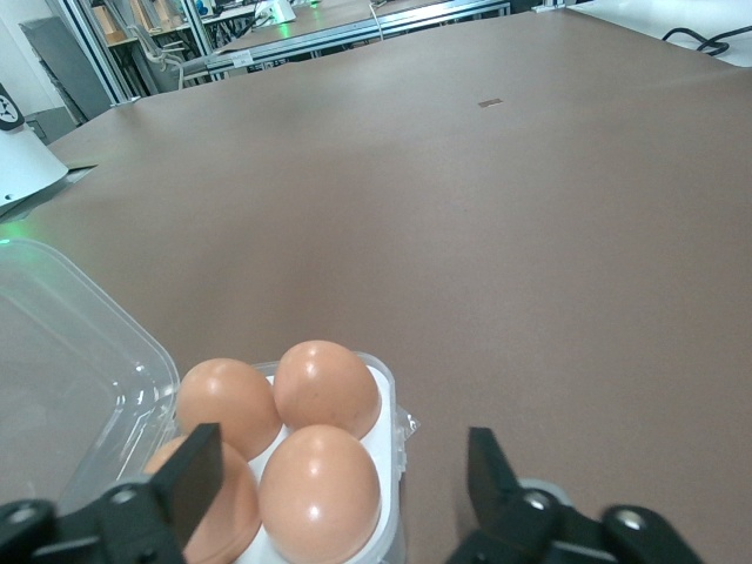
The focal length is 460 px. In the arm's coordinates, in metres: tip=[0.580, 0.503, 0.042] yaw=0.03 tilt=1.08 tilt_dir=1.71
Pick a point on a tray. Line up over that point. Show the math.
Tray: at (396, 437)
Where the gripper would land: (349, 449)
Gap right in the picture ≈ 0.015 m
Gap up in the picture ≈ 0.011 m
Picture right, in the arm's axes = (cos(yaw), sin(yaw)) = (cos(0.03), sin(0.03)) = (1.000, 0.030)
Picture up, in the arm's axes = (-sin(yaw), cos(yaw)) = (-0.030, 1.000)
Move = gap right × picture right + gap up × picture up = 0.015 × (1.000, 0.030) + 0.011 × (-0.030, 1.000) = (0.015, 0.011) m
Goal = tip + move = (0.580, 0.503) + (0.015, 0.011) = (0.595, 0.514) m
Distance to move = √(0.015² + 0.011²) = 0.019 m
Lined up already (within 0.02 m)? 0.019 < 0.02, so yes
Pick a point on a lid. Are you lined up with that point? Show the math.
Lid: at (71, 351)
Where the gripper would land: (349, 449)
Gap right in the picture ≈ -0.118 m
Gap up in the picture ≈ 0.045 m
Picture right, in the arm's axes = (cos(yaw), sin(yaw)) = (cos(0.03), sin(0.03)) = (1.000, 0.030)
Picture up, in the arm's axes = (-sin(yaw), cos(yaw)) = (-0.030, 1.000)
Move = gap right × picture right + gap up × picture up = -0.118 × (1.000, 0.030) + 0.045 × (-0.030, 1.000) = (-0.119, 0.041) m
Goal = tip + move = (0.580, 0.503) + (-0.119, 0.041) = (0.461, 0.544) m
Distance to move = √((-0.119)² + 0.041²) = 0.126 m
Lined up (within 0.02 m)? 0.126 ≥ 0.02, so no
